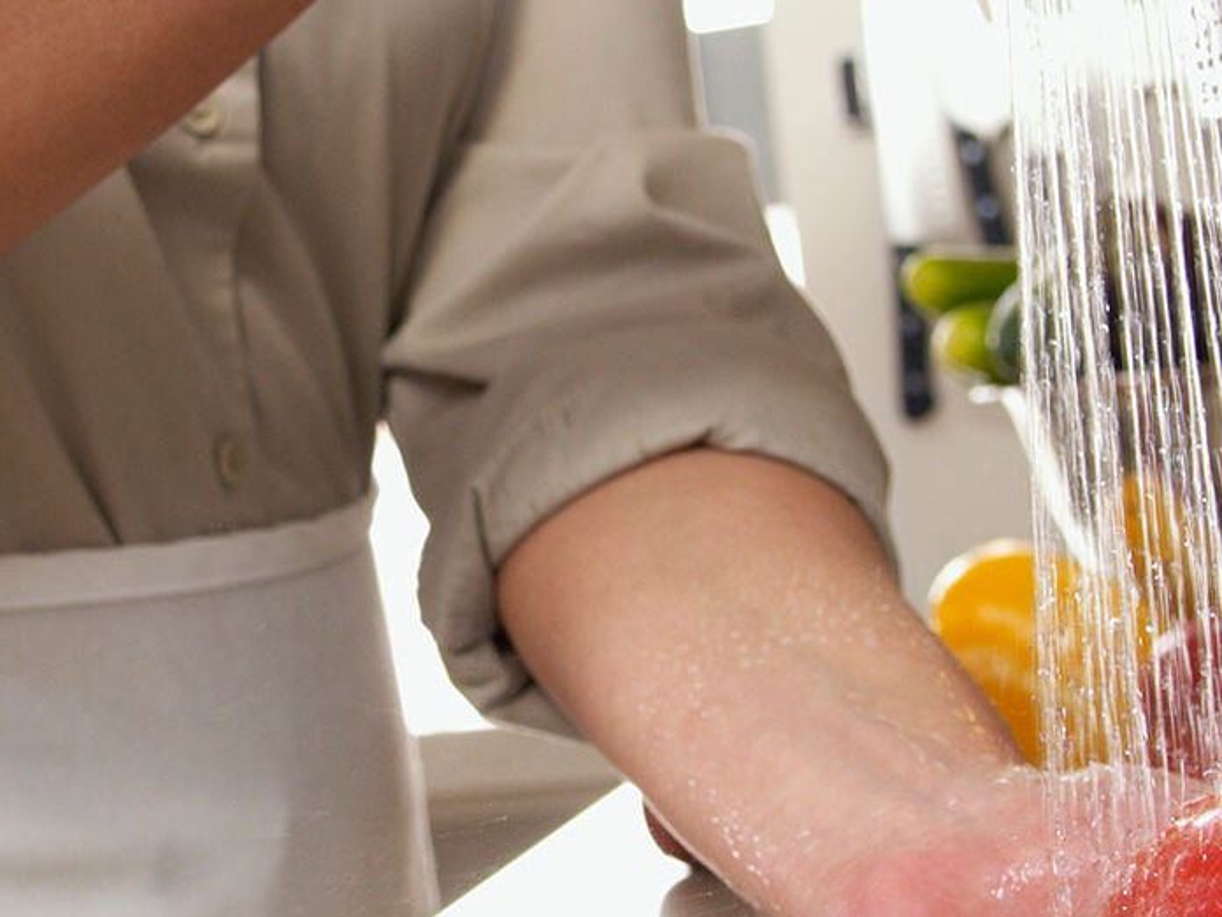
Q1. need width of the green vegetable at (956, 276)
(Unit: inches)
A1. About 1.5 inches

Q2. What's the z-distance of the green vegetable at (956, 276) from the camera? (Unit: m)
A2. About 1.952 metres

